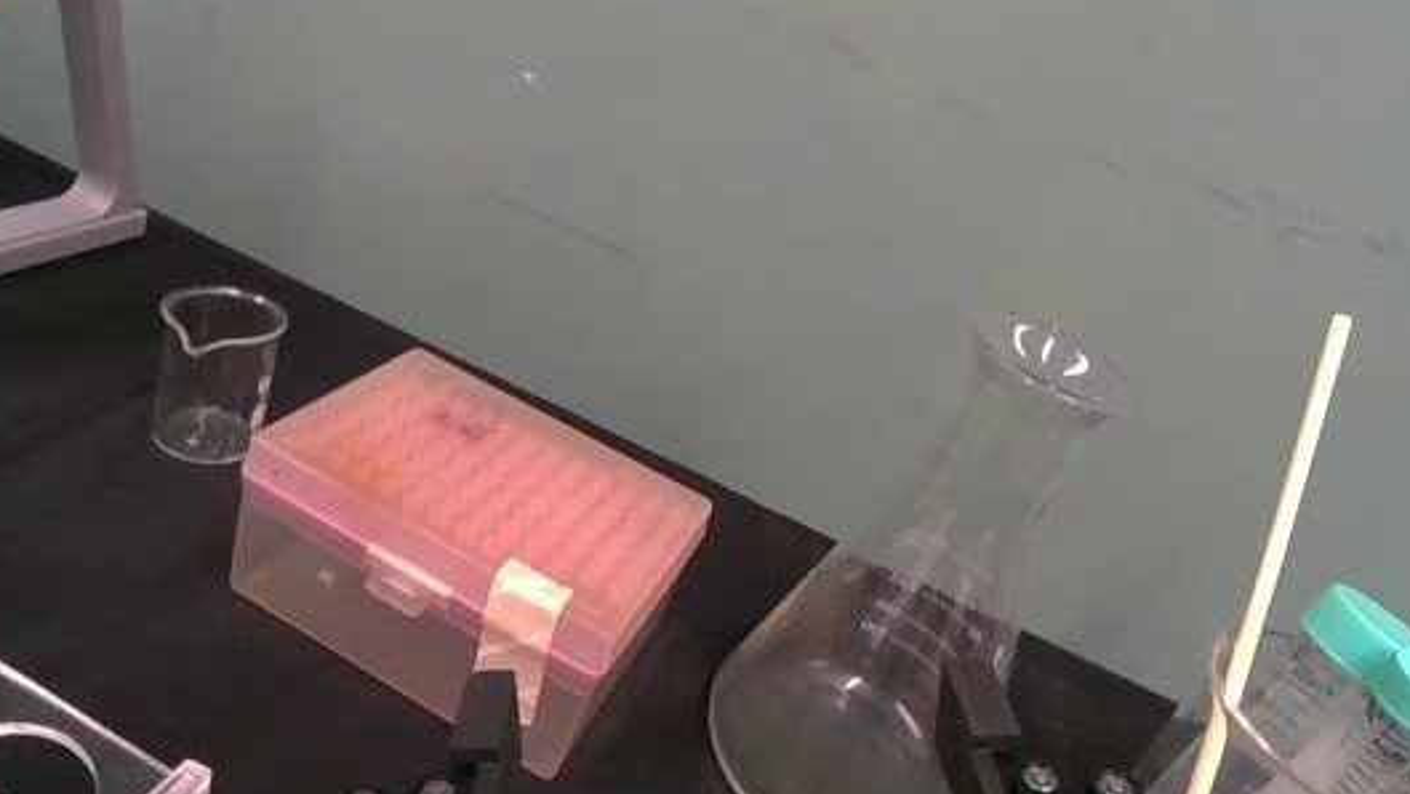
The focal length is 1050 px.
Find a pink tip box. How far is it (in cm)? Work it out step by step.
Location: (419, 478)
Opposite edges: (263, 429), (635, 644)
Span in the image = sqrt((635 - 263)^2 + (644 - 429)^2) = 430 px
True span ≈ 11.7 cm
Distance = focal length * true span / span in the image = 1050 * 11.7 / 430 = 28.6 cm
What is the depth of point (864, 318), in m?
0.666
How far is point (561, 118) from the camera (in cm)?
69.2
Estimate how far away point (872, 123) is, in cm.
62.6
